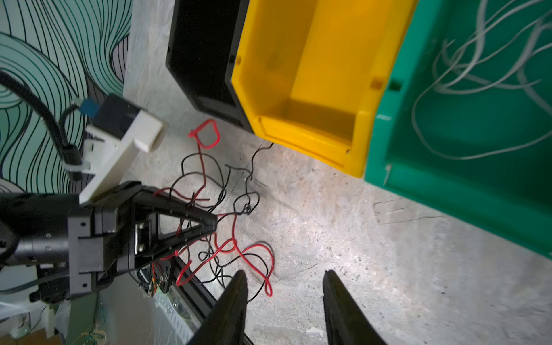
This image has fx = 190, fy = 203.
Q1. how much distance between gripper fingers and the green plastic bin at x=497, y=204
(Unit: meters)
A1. Close to 0.125 meters.

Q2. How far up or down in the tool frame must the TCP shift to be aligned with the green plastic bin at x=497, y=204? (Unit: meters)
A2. The gripper should go 0.023 meters up.

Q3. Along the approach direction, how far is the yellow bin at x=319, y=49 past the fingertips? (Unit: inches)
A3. I'd say 6.8 inches.

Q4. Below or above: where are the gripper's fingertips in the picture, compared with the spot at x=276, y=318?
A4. The gripper's fingertips appear above the spot at x=276, y=318 in the picture.

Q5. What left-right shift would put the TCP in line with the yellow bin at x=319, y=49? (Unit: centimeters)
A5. It comes to 4.0 centimeters right.

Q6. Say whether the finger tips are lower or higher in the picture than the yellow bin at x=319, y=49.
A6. In the picture, the finger tips appear lower than the yellow bin at x=319, y=49.

